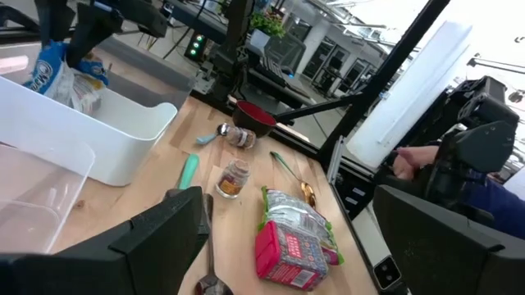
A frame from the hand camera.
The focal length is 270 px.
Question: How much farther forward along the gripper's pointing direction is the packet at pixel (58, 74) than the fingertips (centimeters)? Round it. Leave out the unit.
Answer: 23

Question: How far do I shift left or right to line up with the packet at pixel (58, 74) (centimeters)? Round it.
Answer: left by 26

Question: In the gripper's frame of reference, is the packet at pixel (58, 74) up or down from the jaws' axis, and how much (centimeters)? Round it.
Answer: up by 3

